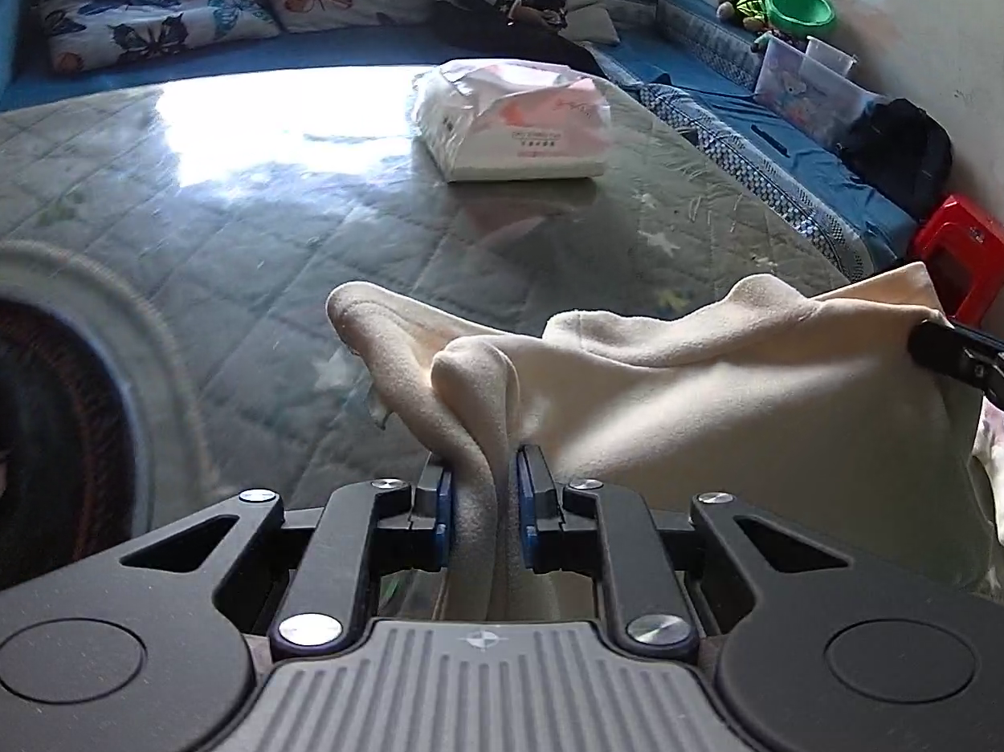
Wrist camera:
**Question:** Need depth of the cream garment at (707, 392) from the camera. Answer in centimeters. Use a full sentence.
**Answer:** The range from the camera to the cream garment at (707, 392) is 18.4 centimeters.

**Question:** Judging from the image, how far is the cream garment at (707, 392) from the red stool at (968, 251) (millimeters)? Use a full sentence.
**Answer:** The cream garment at (707, 392) and the red stool at (968, 251) are 1701 millimeters apart.

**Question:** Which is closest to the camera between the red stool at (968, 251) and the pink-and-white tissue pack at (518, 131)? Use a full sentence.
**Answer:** In the comparison between the red stool at (968, 251) and the pink-and-white tissue pack at (518, 131), the closer to the camera is the pink-and-white tissue pack.

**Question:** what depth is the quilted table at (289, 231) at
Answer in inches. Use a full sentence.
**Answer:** The camera is separated from the quilted table at (289, 231) by 12.2 inches.

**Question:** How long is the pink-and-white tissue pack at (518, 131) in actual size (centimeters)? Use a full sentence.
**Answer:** The estimated length of the pink-and-white tissue pack at (518, 131) is 13.7 centimeters.

